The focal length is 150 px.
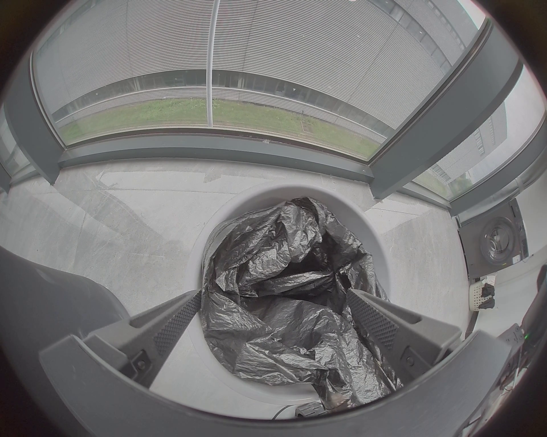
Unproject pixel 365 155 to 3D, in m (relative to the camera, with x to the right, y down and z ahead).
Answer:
(0.388, -0.268, 0.532)

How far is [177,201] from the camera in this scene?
13.55 inches

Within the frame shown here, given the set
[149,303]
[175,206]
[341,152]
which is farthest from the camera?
[341,152]

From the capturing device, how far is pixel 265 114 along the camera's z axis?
0.37m

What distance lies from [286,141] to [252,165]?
14.4cm

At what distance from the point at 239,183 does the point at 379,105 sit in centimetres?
50.4

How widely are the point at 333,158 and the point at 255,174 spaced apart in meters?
0.30

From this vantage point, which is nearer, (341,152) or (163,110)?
(163,110)

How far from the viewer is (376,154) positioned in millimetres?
511

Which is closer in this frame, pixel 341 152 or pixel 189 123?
pixel 189 123

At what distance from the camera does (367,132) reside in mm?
431

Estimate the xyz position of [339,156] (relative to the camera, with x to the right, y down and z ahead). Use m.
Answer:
(0.258, -0.245, 0.523)

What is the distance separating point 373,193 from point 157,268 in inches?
30.50

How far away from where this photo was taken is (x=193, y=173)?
15.11 inches

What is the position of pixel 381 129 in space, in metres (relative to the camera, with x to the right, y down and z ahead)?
(0.391, -0.326, 0.410)

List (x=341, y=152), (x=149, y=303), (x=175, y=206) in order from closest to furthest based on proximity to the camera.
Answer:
(x=149, y=303) < (x=175, y=206) < (x=341, y=152)

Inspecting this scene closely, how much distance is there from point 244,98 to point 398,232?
2.501 ft

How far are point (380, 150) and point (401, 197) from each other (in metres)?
0.34

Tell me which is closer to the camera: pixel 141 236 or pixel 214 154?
pixel 141 236

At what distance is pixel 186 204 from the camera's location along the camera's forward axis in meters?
0.35

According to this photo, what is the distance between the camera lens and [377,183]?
20.86 inches

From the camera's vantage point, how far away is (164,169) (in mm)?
366

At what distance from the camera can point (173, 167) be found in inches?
14.76
